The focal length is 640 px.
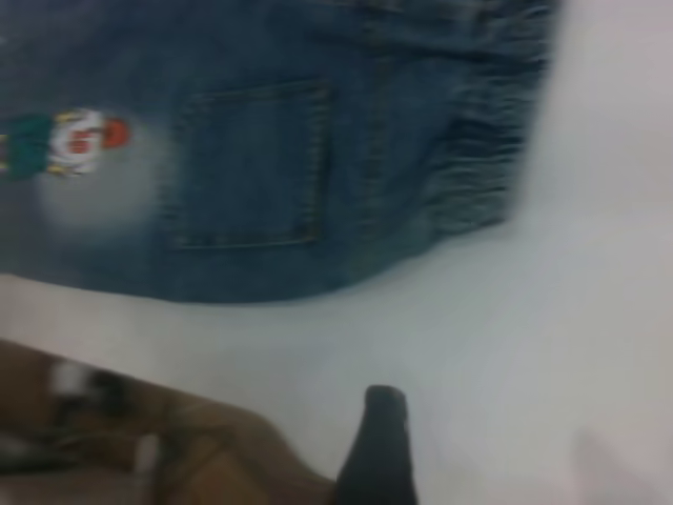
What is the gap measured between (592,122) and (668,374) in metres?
0.14

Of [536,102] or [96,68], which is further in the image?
[96,68]

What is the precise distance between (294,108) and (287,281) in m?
0.12

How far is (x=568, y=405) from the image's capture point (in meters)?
0.34

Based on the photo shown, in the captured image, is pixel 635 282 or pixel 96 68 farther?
pixel 96 68

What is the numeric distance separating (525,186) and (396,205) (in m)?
0.08

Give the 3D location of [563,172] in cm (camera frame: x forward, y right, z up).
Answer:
(36.5, 13.2, 4.9)

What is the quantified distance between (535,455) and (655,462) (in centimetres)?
5.7

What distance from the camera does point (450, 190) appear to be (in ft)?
1.24

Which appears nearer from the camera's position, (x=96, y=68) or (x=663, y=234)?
(x=663, y=234)

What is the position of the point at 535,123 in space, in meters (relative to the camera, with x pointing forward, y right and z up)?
(0.376, 0.120, 0.079)

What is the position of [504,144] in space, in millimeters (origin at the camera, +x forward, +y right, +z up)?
(377, 102, 66)

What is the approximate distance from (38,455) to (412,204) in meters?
0.33

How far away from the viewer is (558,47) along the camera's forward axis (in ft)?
1.25

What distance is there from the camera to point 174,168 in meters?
0.48

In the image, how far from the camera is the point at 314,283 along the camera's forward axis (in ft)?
1.36

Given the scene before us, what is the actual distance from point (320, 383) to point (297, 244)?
9.2 cm

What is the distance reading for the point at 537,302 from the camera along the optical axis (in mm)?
356

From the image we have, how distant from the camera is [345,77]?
432 mm

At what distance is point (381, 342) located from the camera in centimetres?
38.8

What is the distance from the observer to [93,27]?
1.793ft
